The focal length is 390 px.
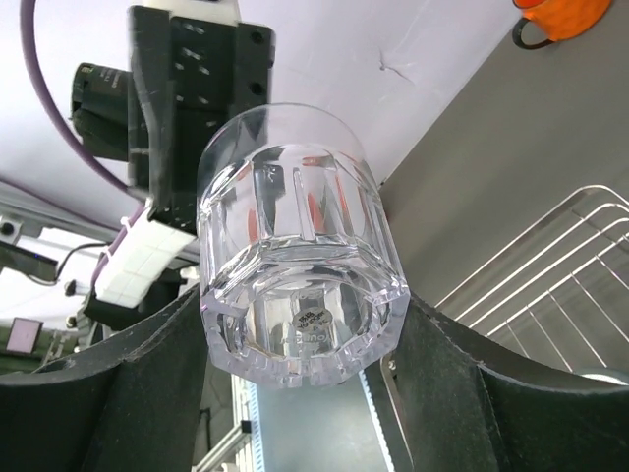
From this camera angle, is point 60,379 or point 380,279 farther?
point 380,279

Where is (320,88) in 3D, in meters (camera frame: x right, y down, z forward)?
(0.012, -0.273, 0.693)

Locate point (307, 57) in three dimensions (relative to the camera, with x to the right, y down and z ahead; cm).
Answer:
(-1.2, -30.9, 65.2)

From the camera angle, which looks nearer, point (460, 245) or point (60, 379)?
point (60, 379)

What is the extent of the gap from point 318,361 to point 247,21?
613 millimetres

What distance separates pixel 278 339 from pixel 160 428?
0.050m

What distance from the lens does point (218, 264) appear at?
0.373 feet

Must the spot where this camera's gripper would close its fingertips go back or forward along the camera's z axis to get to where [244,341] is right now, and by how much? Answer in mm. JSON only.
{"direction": "back", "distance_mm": 24}

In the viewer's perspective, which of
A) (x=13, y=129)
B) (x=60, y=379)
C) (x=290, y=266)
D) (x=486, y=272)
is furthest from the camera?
(x=13, y=129)

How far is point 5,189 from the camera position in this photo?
27.08 inches

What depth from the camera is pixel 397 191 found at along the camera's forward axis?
2.373ft

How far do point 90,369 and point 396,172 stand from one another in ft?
2.355

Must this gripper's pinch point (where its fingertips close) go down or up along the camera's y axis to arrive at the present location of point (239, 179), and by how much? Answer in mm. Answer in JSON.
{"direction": "up", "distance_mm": 41}

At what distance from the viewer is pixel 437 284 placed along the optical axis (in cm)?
58.1

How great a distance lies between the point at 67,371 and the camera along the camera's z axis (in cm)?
6.9

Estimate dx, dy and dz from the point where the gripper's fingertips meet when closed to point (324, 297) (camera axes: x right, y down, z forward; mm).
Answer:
(7, -2, -27)

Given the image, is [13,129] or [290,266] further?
[13,129]

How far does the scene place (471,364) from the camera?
2.98 inches

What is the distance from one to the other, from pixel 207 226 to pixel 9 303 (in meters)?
3.381

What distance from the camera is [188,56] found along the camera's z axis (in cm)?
19.6

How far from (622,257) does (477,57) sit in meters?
0.464

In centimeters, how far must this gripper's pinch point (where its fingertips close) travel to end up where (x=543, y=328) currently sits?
39.4

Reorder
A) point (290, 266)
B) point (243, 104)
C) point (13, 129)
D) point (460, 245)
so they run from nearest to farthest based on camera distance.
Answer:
point (290, 266) → point (243, 104) → point (460, 245) → point (13, 129)

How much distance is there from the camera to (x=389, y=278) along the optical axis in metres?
0.114

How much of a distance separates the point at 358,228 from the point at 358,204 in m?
0.012

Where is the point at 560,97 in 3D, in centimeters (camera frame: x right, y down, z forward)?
(32.5, -18.6, 50.2)

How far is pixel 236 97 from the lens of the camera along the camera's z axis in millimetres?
205
